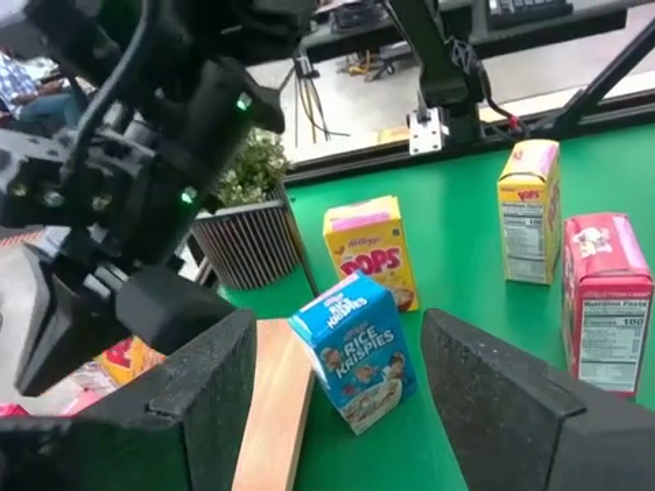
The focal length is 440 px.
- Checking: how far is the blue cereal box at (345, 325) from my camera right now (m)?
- 0.318 meters.
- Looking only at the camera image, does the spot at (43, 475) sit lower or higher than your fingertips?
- Lower.
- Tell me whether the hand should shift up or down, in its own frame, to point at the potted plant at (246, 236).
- Down.
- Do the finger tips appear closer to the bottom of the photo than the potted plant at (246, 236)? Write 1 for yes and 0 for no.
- 1.
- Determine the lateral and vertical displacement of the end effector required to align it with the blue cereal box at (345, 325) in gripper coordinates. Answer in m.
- Right by 0.022 meters and down by 0.104 meters.
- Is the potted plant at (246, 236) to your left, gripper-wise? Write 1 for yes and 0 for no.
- 1
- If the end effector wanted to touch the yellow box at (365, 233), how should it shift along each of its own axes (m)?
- Right by 0.049 meters, down by 0.072 meters and forward by 0.296 meters.
